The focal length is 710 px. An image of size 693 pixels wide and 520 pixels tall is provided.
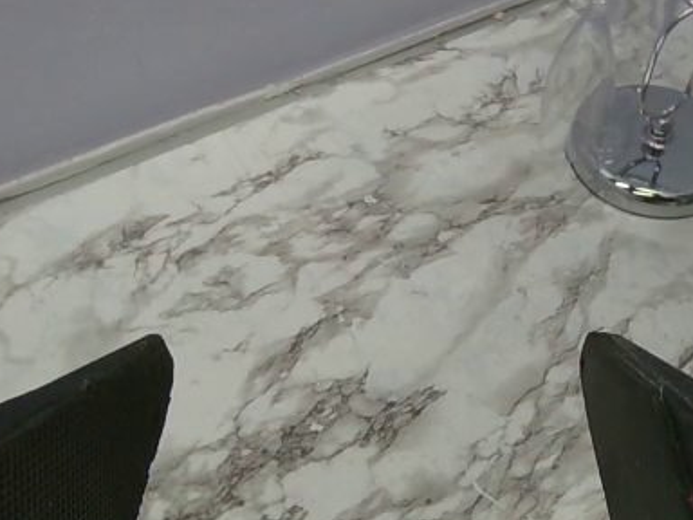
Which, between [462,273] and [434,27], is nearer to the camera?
[462,273]

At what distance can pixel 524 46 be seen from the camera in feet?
2.31

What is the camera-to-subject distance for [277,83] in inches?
27.58

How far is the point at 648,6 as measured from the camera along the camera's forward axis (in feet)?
1.76

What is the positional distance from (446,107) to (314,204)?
165 mm

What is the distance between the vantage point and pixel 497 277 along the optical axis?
54.2 cm

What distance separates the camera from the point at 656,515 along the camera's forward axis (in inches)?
4.09

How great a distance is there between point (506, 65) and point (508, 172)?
0.473 feet

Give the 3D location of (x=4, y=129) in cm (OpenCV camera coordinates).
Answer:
(-28.3, -10.9, 61.3)

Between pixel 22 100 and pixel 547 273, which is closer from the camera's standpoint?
pixel 547 273

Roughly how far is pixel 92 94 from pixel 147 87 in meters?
0.05

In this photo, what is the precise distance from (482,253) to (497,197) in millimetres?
60

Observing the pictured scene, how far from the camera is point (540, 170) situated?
60.3cm

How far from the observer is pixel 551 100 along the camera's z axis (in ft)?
1.81

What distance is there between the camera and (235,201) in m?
0.61

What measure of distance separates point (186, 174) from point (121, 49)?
115mm

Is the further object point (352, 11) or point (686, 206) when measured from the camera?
point (352, 11)

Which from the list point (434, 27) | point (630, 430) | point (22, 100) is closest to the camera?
point (630, 430)

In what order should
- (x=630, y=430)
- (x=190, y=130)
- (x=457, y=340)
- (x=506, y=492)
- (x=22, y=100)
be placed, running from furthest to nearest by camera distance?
(x=190, y=130), (x=22, y=100), (x=457, y=340), (x=506, y=492), (x=630, y=430)

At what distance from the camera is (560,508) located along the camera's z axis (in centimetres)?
43.5

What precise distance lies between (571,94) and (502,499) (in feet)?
1.00

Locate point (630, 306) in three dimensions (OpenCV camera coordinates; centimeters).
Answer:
(21.4, 3.5, 51.6)

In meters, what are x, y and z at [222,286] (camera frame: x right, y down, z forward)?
(-0.094, 0.020, 0.558)
